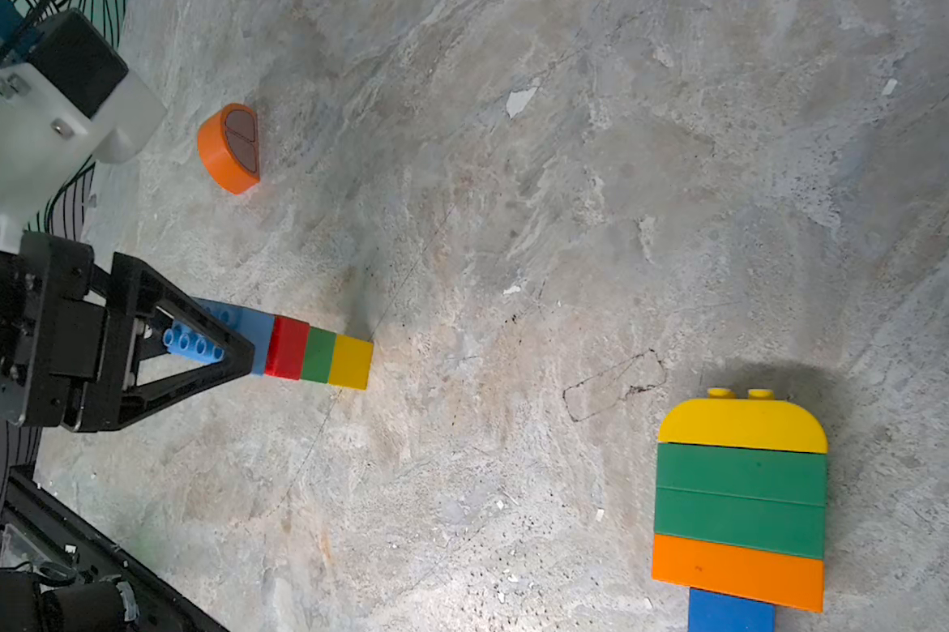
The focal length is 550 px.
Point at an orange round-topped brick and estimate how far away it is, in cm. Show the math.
Pixel: (229, 147)
Endpoints: (199, 151), (259, 148)
Size in the image = sqrt((259 - 199)**2 + (151 - 148)**2) = 60 px
True size ~ 4.9 cm
Depth = focal length * true size / size in the image = 550 * 4.9 / 60 = 44.9 cm
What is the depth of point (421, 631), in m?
0.345
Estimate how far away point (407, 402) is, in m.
0.367
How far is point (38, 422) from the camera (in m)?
0.200
